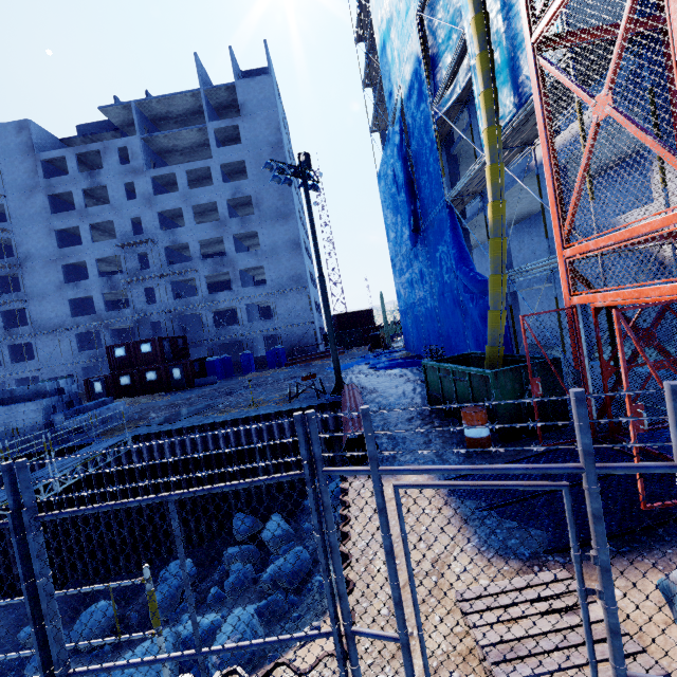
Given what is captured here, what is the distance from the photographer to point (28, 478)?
2.31 metres

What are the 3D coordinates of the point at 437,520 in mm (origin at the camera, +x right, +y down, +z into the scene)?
(1561, 2881, 5344)

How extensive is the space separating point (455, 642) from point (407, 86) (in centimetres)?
2146

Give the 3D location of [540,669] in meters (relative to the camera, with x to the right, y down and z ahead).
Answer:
(1.57, 2.57, 2.64)

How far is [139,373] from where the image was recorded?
31.2m

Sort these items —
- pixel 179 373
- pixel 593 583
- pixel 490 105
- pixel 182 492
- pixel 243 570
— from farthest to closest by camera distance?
pixel 179 373, pixel 243 570, pixel 490 105, pixel 593 583, pixel 182 492

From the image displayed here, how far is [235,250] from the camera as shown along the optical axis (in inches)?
1527

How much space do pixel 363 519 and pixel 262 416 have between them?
33.5 ft

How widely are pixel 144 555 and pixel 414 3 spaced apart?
89.6 ft

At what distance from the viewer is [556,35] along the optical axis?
632 cm

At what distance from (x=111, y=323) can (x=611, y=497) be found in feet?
150

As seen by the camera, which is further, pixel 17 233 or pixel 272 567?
pixel 17 233

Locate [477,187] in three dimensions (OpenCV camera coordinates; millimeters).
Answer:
(5840, -6328, 14211)

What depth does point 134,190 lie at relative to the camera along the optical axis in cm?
4206

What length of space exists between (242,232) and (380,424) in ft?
111

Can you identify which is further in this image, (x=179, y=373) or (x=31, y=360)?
(x=31, y=360)

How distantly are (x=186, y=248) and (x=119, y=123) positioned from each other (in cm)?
1683

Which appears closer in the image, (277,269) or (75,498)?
(75,498)

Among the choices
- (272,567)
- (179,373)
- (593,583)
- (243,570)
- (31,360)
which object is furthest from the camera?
(31,360)

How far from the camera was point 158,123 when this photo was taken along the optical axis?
42375 mm

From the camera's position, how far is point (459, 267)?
13.2 metres

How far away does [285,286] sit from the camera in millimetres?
38781

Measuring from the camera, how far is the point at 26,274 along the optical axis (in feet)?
128
